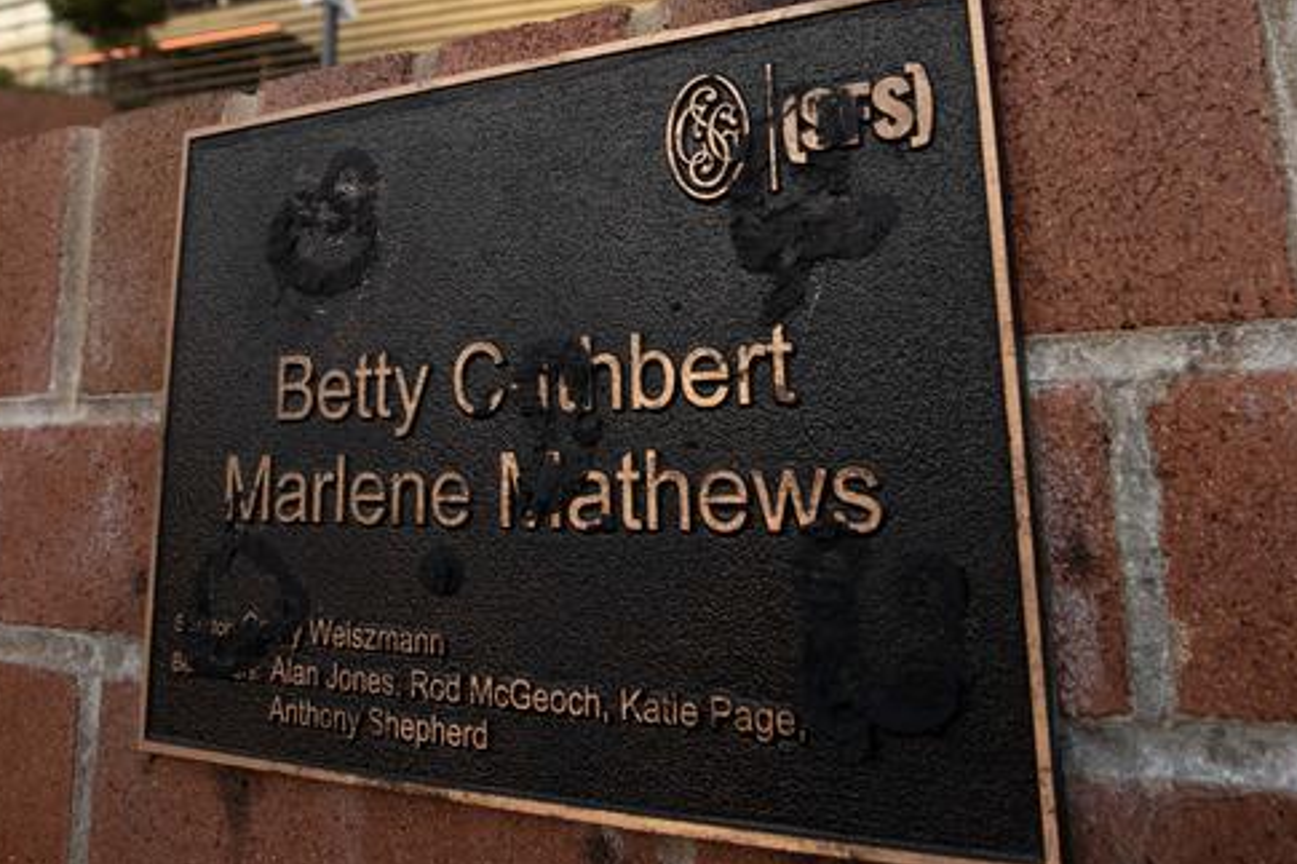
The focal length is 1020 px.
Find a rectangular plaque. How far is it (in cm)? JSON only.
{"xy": [624, 442], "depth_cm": 27.2}
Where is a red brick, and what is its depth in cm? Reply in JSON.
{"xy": [1079, 552], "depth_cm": 23.5}
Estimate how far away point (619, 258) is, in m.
0.28
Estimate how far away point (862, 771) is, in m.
0.24
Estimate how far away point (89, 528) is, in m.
0.36
